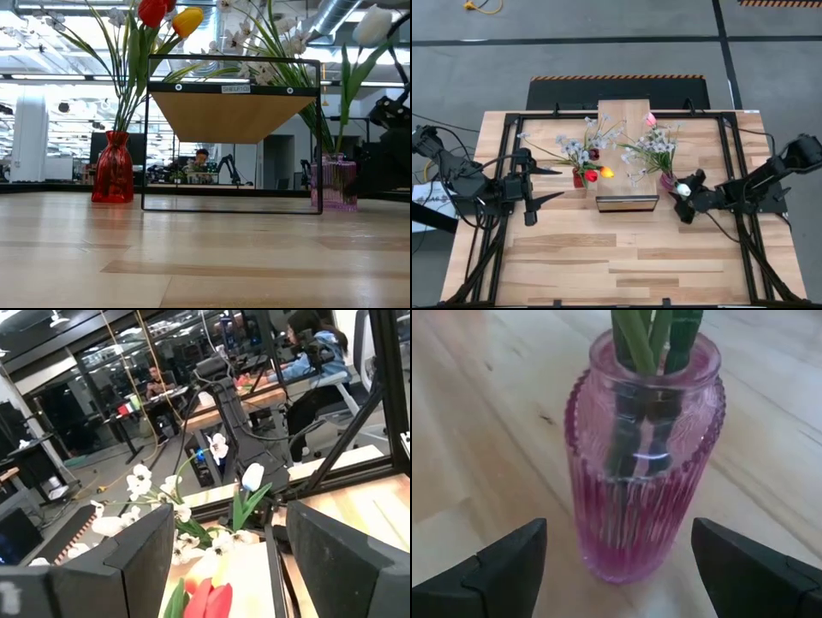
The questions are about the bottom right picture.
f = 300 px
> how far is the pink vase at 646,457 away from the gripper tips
42 millimeters.
